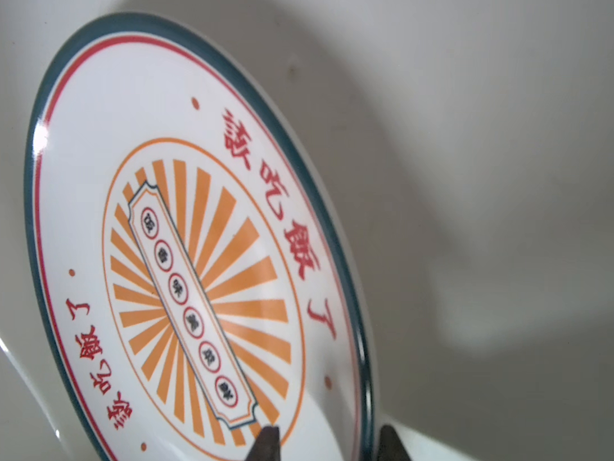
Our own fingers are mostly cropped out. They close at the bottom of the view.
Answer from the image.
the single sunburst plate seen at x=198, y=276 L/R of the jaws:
Left
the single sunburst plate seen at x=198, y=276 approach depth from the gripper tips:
4.7 cm
